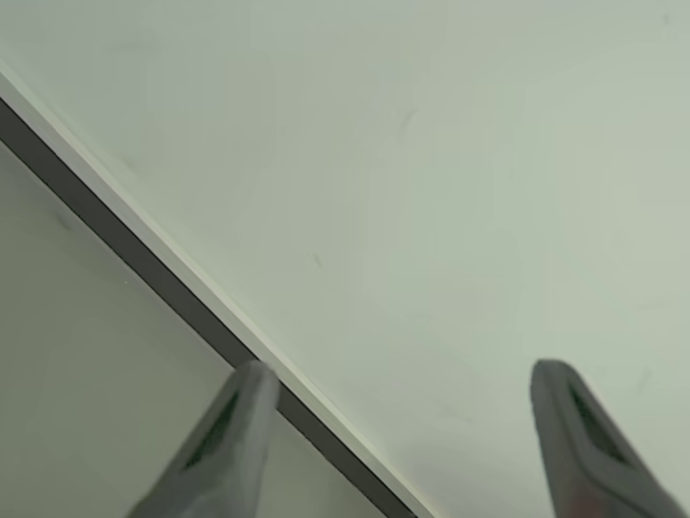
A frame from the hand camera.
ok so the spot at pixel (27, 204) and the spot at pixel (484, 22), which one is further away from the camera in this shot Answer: the spot at pixel (27, 204)
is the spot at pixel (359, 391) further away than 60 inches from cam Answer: no
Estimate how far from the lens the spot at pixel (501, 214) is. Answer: 26.0 inches
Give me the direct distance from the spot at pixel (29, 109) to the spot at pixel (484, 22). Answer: 18.0 inches
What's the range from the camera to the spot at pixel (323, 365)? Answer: 31.7 inches
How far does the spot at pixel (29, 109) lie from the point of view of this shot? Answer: 26.7 inches
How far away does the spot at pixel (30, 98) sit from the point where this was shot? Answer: 26.6 inches
